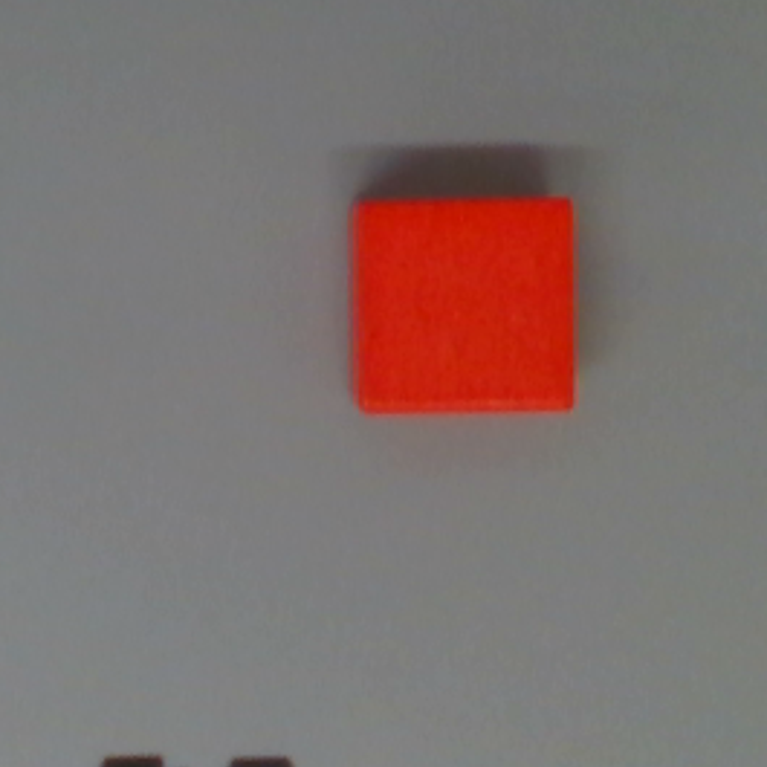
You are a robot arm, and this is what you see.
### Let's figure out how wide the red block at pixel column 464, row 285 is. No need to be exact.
Roughly 5 centimeters

